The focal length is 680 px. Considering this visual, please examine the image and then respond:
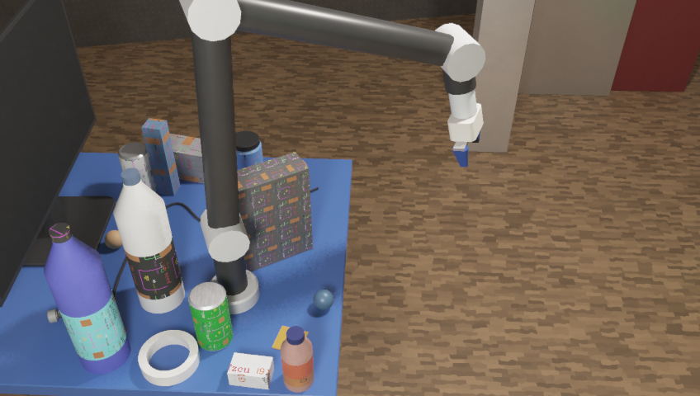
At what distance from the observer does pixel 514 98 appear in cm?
268.4

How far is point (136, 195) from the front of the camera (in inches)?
45.38

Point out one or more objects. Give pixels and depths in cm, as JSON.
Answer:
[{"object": "bottle", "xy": [297, 360], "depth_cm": 112.0}, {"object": "can", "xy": [210, 316], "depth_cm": 117.8}]

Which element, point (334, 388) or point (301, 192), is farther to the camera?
point (301, 192)

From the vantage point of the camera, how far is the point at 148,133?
4.838ft

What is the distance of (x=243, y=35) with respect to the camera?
3.670 meters

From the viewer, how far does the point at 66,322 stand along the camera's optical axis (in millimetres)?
1127

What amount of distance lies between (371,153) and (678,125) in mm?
1387

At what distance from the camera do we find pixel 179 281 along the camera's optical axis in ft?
4.287

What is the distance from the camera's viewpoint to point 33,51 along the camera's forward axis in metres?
1.322

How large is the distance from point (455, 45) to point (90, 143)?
7.149ft

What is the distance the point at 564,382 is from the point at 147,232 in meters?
1.363

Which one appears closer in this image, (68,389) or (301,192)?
(68,389)

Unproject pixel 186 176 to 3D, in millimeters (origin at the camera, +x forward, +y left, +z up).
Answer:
(1618, 392, 50)

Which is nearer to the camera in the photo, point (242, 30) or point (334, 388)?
point (242, 30)

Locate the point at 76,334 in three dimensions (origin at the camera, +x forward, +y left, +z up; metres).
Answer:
(1.137, 0.459, -0.229)

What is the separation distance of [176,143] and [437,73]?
2.011 meters

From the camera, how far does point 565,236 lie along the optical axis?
2.467 metres
